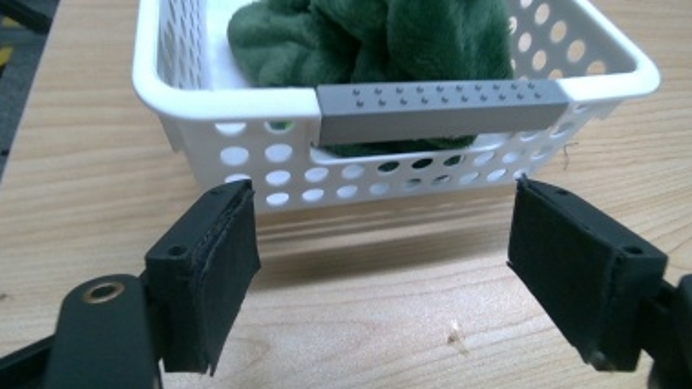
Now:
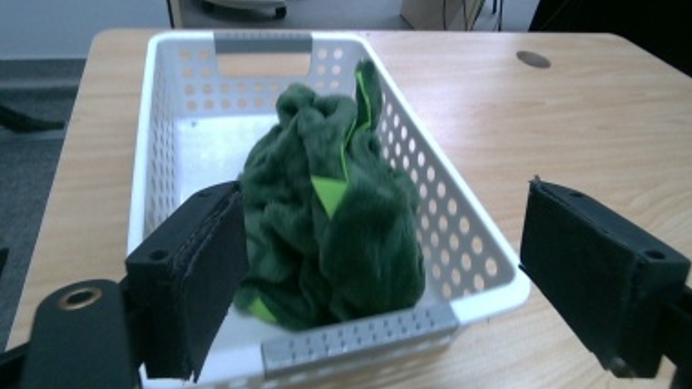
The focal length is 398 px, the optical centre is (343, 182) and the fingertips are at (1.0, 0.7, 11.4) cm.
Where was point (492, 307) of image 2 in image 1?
[609, 92]
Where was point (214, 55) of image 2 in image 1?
out of view
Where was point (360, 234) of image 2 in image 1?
out of view
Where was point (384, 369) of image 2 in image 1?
[444, 204]
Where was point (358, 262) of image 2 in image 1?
[440, 18]
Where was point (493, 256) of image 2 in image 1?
[602, 56]
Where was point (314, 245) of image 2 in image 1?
[382, 10]
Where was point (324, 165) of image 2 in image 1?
out of view
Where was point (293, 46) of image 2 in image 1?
out of view
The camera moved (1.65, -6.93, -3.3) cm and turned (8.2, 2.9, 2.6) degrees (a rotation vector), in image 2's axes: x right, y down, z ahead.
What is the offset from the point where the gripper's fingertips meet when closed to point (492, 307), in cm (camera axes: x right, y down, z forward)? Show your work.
Same point in image 1: (609, 92)
Lens distortion: small
Corrected for the turn = (609, 92) rotated by (-8.2, -2.9, -2.6) degrees = (572, 141)
Parallax in y = 141 - 307 = -166 px
Pixels from centre = 141 - 182 = -41 px
Depth = (focal length * move down - pixels from centre * move ahead) / parallax = (398 * (-6.93) - (-41) * (-3.3)) / (-166) = (-2758.14 - 135.3) / (-166) = -2893.44 / (-166) = 17.4 cm
Right of the camera = (x - centre x) * depth / focal length = (492 - 343) * 17.4 / 398 = 6.5 cm
Down from the camera = (y - centre y) * depth / focal length = (307 - 182) * 17.4 / 398 = 5.5 cm
Offset = (right, down, depth) - fingertips = (6.5, 5.5, 17.4) - (1.0, 0.7, 11.4) = (5.5, 4.8, 6.0) cm
Between the fingers? no
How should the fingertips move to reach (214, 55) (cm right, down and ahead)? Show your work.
Same point in image 1: out of view, so can't triangulate
Depth by eye ≈ 31.4 cm
Right of the camera = (x - centre x) * depth / focal length = (214 - 343) * 31.4 / 398 = -10.2 cm
Down from the camera = (y - centre y) * depth / focal length = (55 - 182) * 31.4 / 398 = -10.0 cm
Offset = (right, down, depth) - fingertips = (-10.2, -10.0, 31.4) - (1.0, 0.7, 11.4) = (-11.2, -10.7, 20.0) cm
Between the fingers? no
